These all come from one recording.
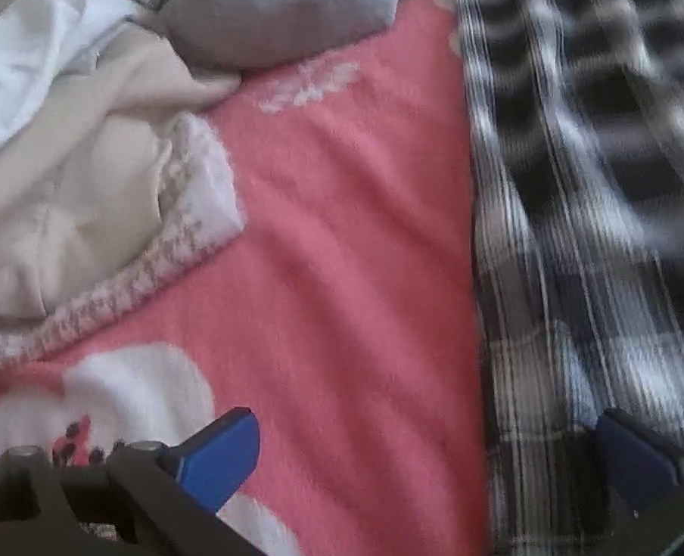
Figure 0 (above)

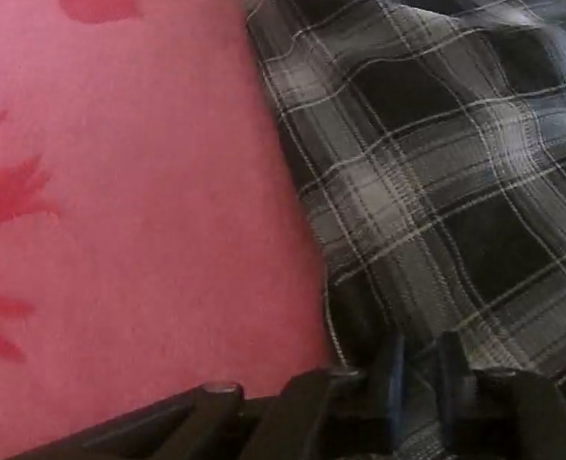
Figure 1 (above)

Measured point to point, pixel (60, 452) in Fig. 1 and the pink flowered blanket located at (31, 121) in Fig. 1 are 0.170 m apart.
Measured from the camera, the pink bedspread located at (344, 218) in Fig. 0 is 0.261 m away.
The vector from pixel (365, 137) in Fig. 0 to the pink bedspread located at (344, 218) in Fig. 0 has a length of 0.062 m.
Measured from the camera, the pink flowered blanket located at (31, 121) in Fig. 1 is 0.210 m away.
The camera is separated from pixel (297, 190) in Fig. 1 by 0.188 m.
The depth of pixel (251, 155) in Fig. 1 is 0.203 m.
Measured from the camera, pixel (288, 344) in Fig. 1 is 0.165 m away.
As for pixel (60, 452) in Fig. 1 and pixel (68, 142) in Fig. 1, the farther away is pixel (68, 142) in Fig. 1.
